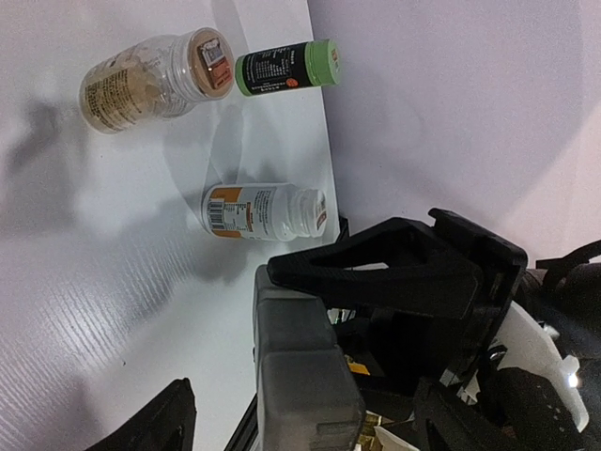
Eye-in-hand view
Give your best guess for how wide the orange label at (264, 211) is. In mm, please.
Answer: 44 mm
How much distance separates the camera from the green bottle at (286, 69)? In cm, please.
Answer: 29.5 cm
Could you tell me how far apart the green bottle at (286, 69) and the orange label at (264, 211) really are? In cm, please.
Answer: 15.0 cm
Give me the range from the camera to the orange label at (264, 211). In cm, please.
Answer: 26.0 cm
